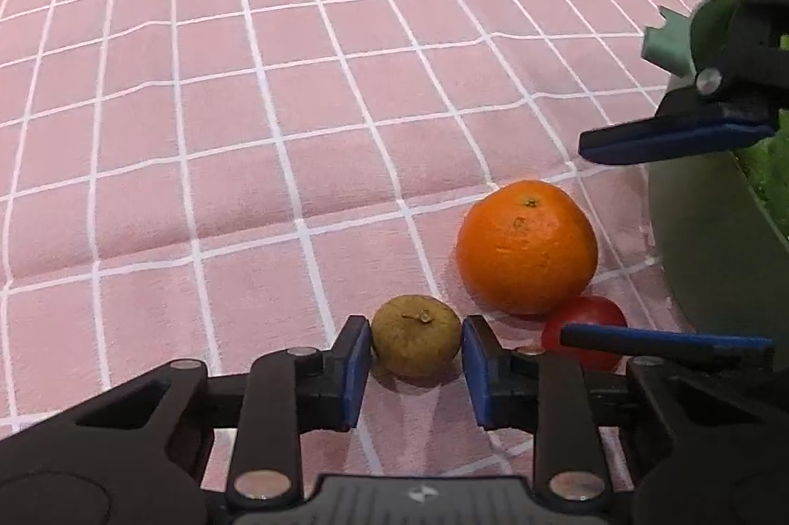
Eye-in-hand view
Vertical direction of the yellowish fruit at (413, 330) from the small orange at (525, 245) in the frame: down
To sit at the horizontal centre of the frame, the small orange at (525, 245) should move left.
